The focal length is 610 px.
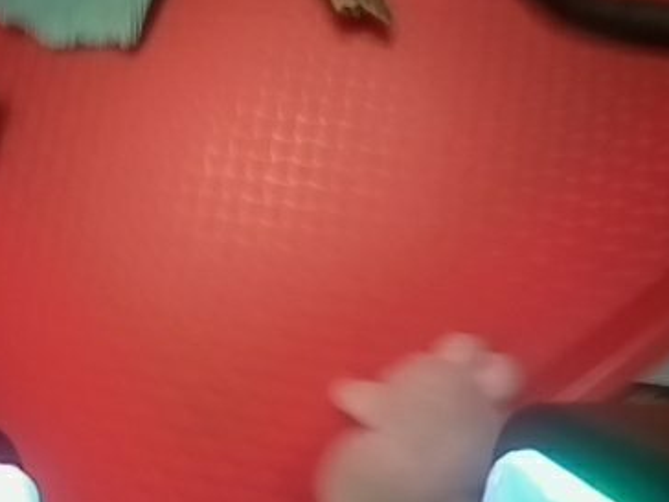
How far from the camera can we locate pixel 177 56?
242mm

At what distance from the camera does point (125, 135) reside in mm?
241

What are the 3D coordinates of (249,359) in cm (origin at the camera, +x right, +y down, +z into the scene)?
(-3.3, 4.2, 23.5)

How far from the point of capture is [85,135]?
241 mm

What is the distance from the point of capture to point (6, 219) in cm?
23.9

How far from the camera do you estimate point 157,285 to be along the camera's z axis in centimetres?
23.7

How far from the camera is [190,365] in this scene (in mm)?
235

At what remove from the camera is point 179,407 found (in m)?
0.23

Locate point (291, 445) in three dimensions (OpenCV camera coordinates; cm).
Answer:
(-1.6, 7.4, 23.2)

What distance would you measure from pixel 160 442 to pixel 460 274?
0.435ft

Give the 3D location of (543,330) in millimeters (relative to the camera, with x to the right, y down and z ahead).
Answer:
(77, 29, 234)

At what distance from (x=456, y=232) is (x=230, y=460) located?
123mm

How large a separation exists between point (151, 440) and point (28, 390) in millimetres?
56

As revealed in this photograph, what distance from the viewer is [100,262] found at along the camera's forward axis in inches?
9.35

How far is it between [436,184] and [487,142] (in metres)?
0.03

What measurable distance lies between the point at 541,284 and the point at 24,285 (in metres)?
0.20

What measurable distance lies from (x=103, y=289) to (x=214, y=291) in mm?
46

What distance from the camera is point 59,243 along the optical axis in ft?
0.78
